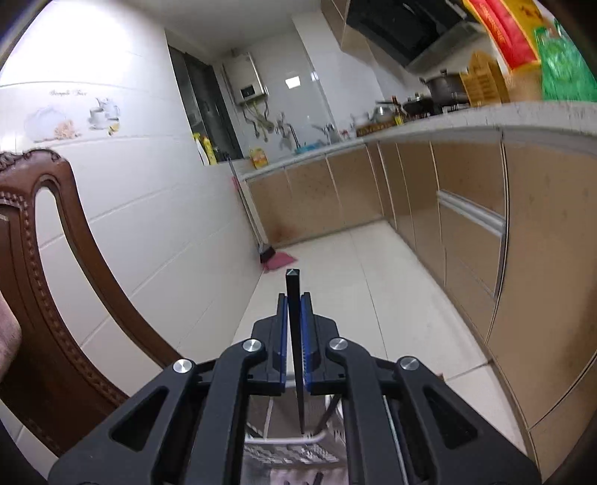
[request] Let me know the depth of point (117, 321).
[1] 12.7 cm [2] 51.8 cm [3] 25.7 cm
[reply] 3
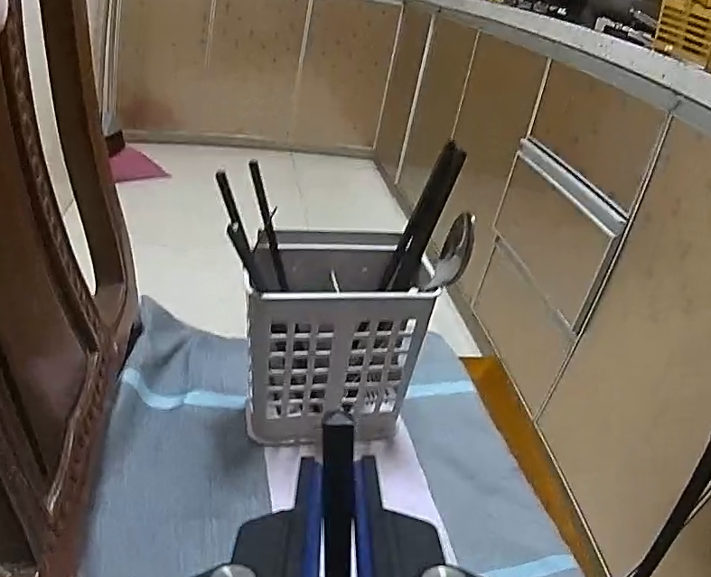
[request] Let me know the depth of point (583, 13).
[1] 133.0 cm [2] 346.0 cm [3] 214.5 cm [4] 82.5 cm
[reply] 1
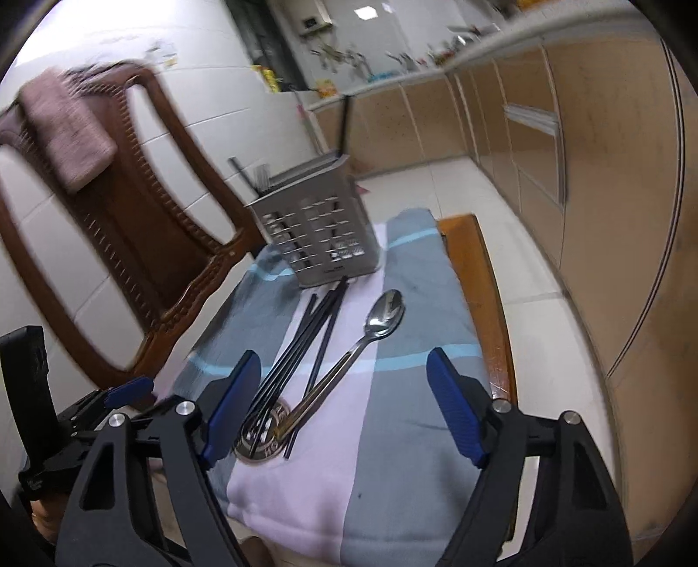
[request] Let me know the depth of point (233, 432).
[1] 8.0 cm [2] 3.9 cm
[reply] 1
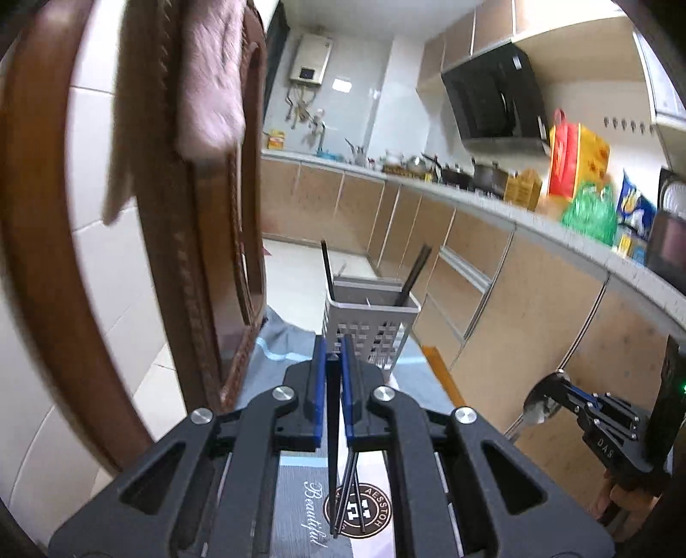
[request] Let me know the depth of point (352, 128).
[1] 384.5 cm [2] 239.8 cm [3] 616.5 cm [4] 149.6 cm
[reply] 2
